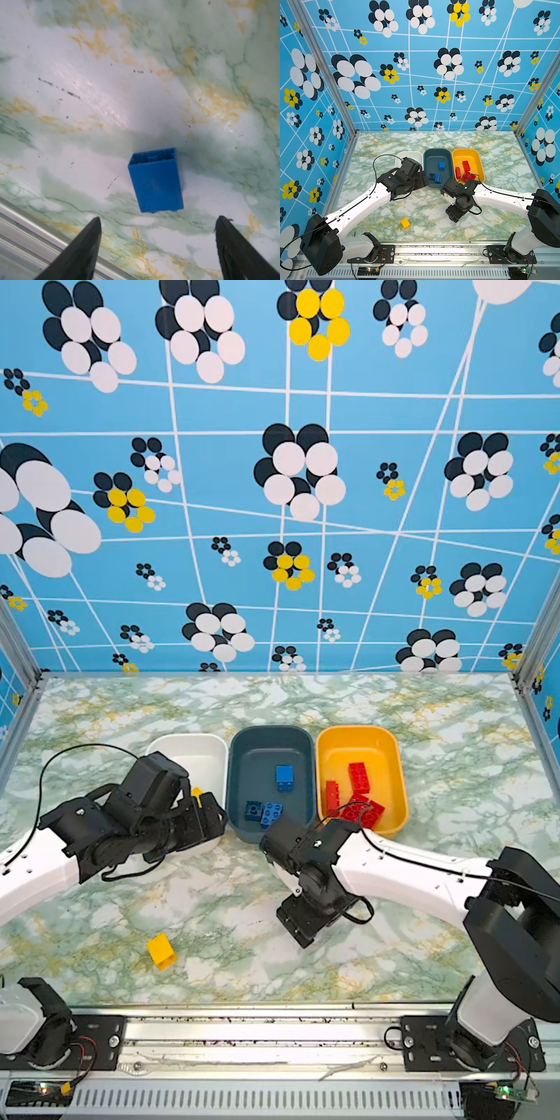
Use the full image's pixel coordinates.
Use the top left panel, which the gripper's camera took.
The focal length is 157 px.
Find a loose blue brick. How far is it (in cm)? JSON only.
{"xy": [156, 180], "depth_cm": 10.3}
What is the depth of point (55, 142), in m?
0.116
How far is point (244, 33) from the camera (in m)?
0.083
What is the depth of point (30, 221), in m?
0.152
